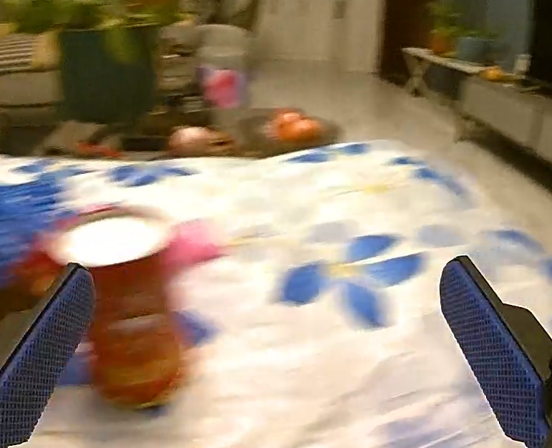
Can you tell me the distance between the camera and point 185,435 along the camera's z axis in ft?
0.63

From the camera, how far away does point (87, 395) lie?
0.668ft

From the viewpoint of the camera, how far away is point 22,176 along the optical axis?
1.372ft

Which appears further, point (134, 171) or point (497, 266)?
point (134, 171)

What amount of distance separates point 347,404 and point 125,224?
14.1 centimetres

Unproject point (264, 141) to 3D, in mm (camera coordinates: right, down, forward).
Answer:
(-24, -171, 897)

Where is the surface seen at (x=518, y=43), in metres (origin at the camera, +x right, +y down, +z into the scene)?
(1.505, -1.041, 2.207)

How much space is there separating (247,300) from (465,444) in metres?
0.16

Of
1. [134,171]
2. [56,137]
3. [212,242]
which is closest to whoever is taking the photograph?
[212,242]

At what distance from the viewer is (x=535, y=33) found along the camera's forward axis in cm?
185.2

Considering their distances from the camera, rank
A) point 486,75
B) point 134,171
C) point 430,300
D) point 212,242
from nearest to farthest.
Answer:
point 430,300, point 212,242, point 134,171, point 486,75

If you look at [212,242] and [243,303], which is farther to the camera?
[212,242]

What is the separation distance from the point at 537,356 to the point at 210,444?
0.531 feet

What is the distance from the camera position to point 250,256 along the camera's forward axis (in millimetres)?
325

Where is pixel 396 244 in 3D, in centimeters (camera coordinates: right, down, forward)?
(8.8, 1.7, 31.3)

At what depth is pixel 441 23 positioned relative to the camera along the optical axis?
8.577ft

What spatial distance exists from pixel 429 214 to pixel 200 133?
1.740ft

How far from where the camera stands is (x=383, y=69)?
4.28 m

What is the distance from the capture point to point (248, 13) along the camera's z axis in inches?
136.36

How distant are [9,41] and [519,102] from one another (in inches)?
102.06

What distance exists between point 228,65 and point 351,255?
2.23m

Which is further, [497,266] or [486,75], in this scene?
[486,75]

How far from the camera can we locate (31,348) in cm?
7.8
